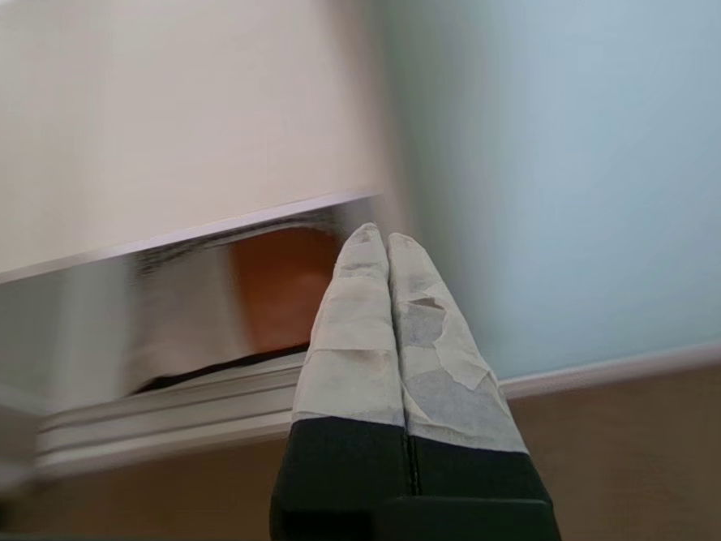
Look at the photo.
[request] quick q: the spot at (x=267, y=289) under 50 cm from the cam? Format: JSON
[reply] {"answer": false}
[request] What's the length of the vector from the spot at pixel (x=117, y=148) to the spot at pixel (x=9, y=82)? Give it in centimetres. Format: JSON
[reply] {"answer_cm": 24.4}
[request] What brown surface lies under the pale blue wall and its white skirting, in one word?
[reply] Floor
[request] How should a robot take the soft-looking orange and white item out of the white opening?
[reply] Grip gently, pull straight out
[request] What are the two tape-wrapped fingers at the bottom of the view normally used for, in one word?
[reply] Gripping
